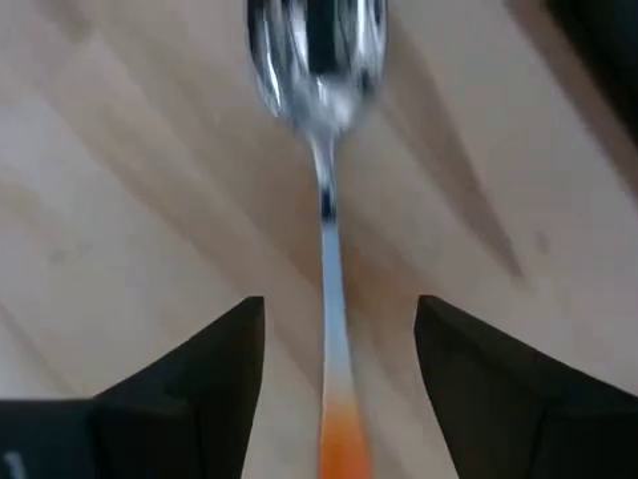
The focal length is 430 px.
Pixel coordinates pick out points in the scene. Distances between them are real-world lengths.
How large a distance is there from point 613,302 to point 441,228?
2.22 inches

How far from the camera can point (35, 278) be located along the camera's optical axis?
0.123 m

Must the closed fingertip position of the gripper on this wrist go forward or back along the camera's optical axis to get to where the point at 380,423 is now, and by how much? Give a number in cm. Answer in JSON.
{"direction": "forward", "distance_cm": 2.4}

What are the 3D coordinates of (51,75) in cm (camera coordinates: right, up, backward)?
(-7.4, 4.5, -11.5)

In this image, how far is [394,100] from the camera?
0.119 metres

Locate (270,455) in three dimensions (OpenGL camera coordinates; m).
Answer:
(-0.015, -0.068, -0.133)

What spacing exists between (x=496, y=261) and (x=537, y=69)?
0.176 ft

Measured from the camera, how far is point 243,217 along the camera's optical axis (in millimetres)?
123

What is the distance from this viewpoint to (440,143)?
0.398ft

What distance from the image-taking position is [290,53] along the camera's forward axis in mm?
106

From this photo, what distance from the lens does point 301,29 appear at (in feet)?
0.341

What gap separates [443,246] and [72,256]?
0.108m

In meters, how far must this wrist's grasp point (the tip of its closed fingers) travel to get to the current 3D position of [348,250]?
0.023

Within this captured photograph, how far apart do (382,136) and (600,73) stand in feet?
0.200

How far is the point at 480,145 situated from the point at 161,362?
0.100 meters

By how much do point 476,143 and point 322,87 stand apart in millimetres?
46

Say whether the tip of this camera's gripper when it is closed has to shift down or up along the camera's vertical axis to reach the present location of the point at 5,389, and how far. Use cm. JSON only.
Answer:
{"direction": "down", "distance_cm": 2.7}

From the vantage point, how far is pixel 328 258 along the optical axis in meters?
0.125

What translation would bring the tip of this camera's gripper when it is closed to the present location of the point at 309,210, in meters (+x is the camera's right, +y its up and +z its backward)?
(-0.009, 0.028, -0.014)

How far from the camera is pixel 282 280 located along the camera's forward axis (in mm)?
125

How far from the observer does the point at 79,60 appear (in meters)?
0.115

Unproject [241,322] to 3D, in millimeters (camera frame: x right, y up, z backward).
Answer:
(-16, -17, -87)
